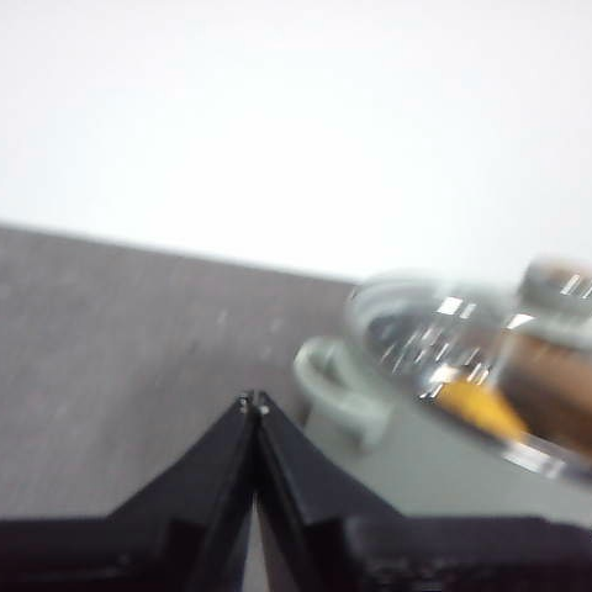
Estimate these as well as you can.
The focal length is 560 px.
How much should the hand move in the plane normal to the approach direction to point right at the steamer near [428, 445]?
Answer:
Go 8.7 centimetres right and 9.6 centimetres down.
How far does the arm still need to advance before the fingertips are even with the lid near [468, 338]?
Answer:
Roughly 29.1 centimetres ahead of the tips.
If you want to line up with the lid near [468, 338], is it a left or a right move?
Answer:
Confirmed: right.
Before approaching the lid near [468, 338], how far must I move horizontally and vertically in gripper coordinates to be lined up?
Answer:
Move 17.0 centimetres right and 11.5 centimetres down.
